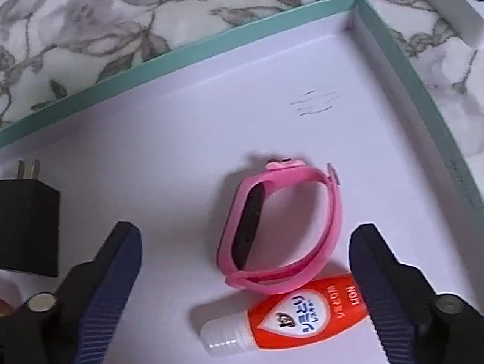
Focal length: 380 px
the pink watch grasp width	4.9 cm
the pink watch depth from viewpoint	17.1 cm
